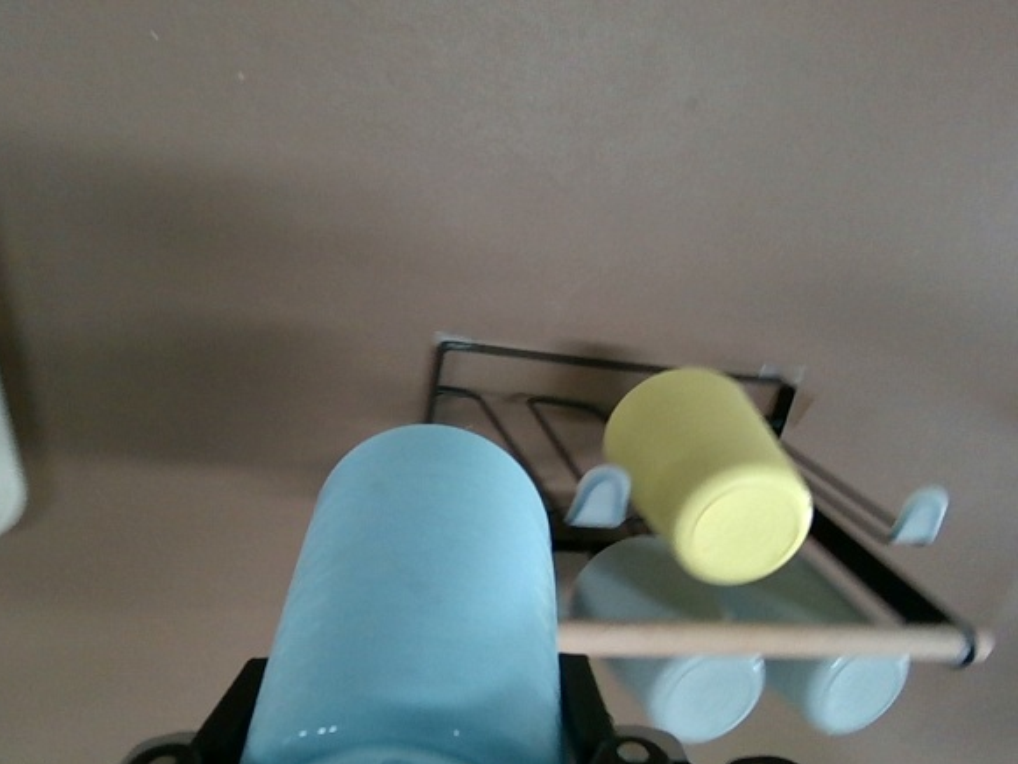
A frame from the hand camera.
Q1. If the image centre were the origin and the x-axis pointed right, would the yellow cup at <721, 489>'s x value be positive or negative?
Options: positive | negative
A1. positive

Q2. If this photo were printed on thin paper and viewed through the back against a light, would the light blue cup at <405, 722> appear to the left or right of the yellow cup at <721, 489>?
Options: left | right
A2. right

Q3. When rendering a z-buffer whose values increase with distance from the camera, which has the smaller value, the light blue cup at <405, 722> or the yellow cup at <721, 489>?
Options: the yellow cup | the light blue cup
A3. the light blue cup

